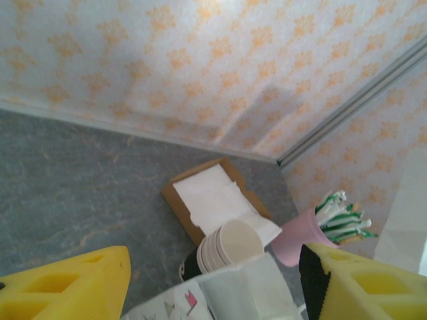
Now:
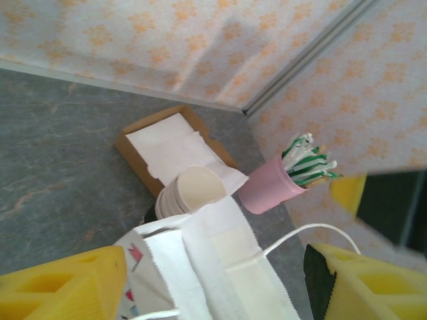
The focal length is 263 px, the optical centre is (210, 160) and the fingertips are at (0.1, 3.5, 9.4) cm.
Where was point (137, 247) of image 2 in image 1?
[192, 294]
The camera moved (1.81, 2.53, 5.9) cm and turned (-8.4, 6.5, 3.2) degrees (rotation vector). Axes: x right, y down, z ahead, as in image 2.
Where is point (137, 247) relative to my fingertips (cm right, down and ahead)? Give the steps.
Same point in image 1: (192, 294)
Lens distortion: small
Without the rotation = (192, 294) rotated by (8.4, -6.5, -3.2) degrees = (170, 251)
Parallax in x = 170 − 137 = 33 px
Pixels from centre = 170 − 210 = -40 px
Depth = (focal length × move right − pixels from centre × move ahead) ÷ parallax = (263 × 1.81 − (-40) × 5.9) ÷ 33 = (476.03 − (-236)) ÷ 33 = 712.03 ÷ 33 = 21.6 cm
Right of the camera = (x − centre x) × depth ÷ focal length = (137 − 210) × 21.6 ÷ 263 = -6.0 cm
Down from the camera = (y − centre y) × depth ÷ focal length = (247 − 160) × 21.6 ÷ 263 = 7.1 cm
From the fingertips = (right, down, depth) − fingertips = (-6.0, 7.1, 21.6) − (0.1, 3.5, 9.4) = (-6.1, 3.6, 12.2) cm
Would the fingertips close on that exact spot? no
